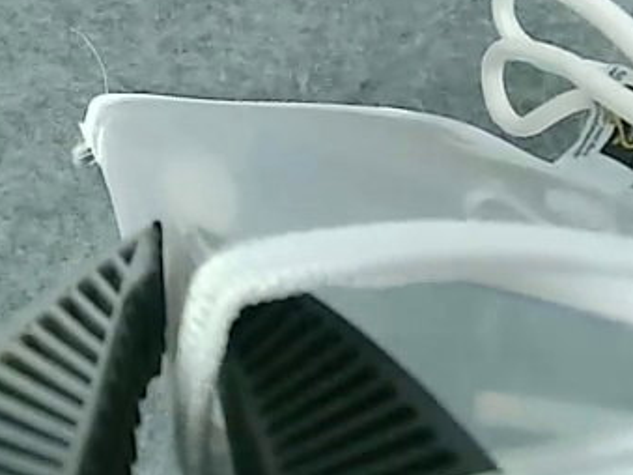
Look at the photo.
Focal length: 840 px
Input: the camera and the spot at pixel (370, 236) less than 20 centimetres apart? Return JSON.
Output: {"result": true}
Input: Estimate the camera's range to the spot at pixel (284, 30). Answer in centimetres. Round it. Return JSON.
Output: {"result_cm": 36}
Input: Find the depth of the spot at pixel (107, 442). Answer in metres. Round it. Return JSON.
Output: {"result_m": 0.10}
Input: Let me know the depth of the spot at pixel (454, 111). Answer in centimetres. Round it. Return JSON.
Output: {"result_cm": 36}
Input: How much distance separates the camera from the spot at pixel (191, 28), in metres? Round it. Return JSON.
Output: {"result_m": 0.36}
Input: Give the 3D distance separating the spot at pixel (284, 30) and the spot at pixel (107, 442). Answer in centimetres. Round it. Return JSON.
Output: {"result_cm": 29}
